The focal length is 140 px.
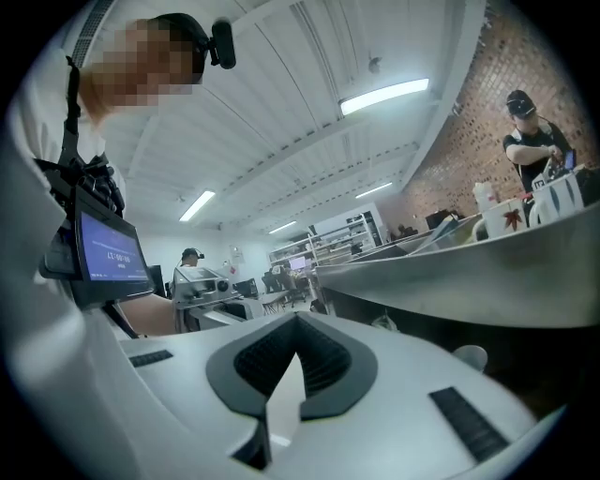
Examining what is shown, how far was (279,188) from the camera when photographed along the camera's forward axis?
3.05 meters

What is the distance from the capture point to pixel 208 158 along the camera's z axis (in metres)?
1.67

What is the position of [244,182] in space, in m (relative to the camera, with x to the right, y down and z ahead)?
(-0.995, -1.046, 2.328)

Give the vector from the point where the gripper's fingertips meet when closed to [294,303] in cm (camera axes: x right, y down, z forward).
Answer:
(-13.3, 164.3, 355.0)

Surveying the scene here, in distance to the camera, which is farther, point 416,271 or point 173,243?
point 173,243

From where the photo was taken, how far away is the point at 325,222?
4.03 meters

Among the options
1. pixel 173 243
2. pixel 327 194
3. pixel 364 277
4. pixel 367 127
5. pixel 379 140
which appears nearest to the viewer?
pixel 364 277

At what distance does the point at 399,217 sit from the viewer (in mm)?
3532

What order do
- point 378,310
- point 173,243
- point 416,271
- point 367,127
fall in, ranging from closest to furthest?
1. point 416,271
2. point 378,310
3. point 367,127
4. point 173,243

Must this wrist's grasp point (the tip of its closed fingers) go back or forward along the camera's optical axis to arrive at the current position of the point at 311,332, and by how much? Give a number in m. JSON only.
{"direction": "back", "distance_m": 0.019}

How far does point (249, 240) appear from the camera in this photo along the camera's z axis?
418.9 cm

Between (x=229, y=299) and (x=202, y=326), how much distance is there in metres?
0.06

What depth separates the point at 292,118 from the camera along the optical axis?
4.798 feet

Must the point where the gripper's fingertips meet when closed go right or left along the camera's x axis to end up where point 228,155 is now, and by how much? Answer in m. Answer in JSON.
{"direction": "left", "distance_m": 1.035}

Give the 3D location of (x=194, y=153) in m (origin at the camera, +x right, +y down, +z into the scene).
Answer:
(-1.423, -1.184, 1.470)

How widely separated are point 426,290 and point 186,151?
94.86 inches

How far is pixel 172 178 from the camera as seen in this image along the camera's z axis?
1.68m

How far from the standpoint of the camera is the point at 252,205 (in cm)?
342.8

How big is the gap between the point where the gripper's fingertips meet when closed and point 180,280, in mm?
163

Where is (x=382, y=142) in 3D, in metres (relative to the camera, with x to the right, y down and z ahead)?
(1.530, -1.826, 2.082)

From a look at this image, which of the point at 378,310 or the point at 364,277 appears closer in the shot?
the point at 364,277

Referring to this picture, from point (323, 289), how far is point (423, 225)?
12.620ft

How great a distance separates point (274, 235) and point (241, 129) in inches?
138.57

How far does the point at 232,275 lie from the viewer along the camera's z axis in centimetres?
321.4

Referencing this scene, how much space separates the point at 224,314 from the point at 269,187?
3059 mm

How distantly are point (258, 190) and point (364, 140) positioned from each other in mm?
2272

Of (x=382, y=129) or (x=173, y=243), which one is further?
(x=173, y=243)
